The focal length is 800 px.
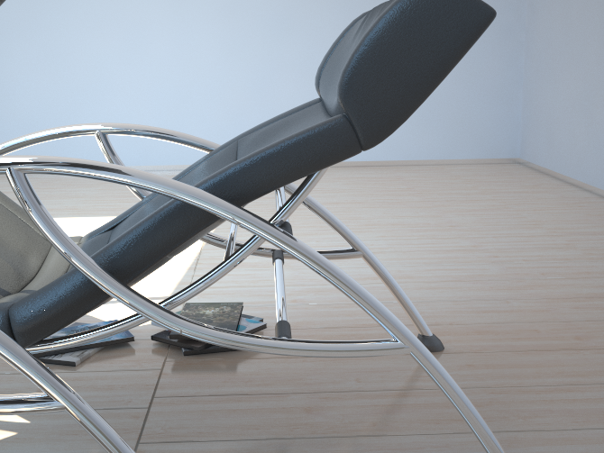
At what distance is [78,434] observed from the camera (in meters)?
1.81

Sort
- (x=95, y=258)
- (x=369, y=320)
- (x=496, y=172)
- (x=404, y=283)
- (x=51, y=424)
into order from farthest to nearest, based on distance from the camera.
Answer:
1. (x=496, y=172)
2. (x=404, y=283)
3. (x=369, y=320)
4. (x=51, y=424)
5. (x=95, y=258)

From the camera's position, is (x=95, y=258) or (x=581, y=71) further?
(x=581, y=71)

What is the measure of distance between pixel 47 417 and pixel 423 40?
1.24 m

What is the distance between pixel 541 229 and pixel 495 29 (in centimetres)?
273

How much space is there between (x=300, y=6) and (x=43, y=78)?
2.02 meters

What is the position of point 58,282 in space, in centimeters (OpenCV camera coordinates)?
(-46, 11, 151)

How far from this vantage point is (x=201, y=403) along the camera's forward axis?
197 cm

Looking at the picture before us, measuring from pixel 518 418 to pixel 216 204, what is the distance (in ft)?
3.05

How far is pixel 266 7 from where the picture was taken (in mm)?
6064

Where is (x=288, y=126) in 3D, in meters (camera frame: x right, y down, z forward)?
(-0.03, -0.24, 1.94)

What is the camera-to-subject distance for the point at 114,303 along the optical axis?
2804mm

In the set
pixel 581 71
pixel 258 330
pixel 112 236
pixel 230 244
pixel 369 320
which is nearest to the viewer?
pixel 230 244

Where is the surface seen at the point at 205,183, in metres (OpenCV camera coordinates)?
(-0.18, -0.08, 1.48)

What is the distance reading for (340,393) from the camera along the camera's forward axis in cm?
202

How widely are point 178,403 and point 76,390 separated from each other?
294 mm

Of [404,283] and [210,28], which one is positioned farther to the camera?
[210,28]

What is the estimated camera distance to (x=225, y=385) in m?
2.08

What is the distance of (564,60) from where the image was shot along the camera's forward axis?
5.39 metres

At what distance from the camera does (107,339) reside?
2.35 metres

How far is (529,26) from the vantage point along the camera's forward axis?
6.09 meters

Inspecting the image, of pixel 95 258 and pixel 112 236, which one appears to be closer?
pixel 95 258

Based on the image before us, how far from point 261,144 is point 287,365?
654mm
